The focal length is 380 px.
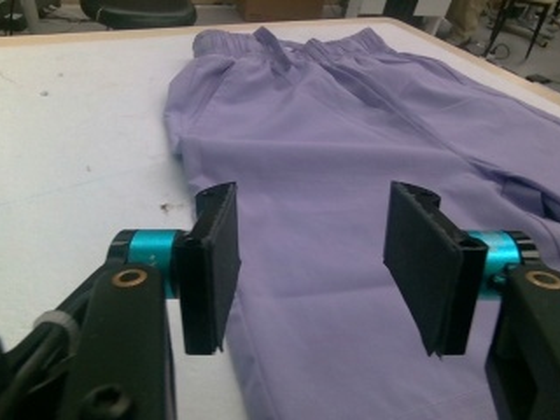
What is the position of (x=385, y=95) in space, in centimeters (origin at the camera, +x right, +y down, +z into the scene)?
(10.4, -11.3, 37.4)

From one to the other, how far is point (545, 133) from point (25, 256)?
451mm

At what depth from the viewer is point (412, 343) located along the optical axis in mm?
180

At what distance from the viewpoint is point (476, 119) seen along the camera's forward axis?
373mm

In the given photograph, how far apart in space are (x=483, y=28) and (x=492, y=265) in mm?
3723

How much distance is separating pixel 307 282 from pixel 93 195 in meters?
0.13

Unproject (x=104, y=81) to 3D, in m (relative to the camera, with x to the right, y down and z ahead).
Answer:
(-0.145, -0.106, 0.312)

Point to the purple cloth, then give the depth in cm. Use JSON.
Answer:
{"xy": [329, 132], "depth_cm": 31.0}

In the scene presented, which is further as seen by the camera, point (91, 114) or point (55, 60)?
point (55, 60)

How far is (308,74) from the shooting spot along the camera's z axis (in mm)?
381

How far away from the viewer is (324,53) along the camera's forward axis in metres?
0.43

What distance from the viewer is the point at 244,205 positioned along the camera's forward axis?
9.03 inches

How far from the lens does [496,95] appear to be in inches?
16.34

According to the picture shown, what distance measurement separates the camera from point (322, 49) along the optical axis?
0.44 meters

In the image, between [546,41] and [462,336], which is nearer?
[462,336]

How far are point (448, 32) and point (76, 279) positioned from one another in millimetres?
3180

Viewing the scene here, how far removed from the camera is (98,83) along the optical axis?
30.9cm

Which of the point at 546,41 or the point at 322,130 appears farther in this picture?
the point at 546,41
